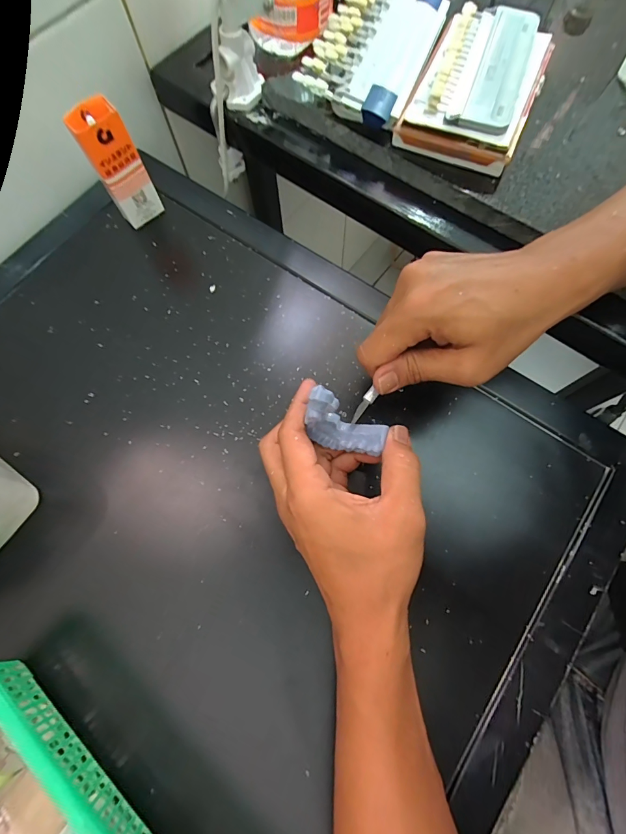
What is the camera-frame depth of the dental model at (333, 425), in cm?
25.1
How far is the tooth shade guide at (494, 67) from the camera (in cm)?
31.0
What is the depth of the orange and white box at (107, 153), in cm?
33.8
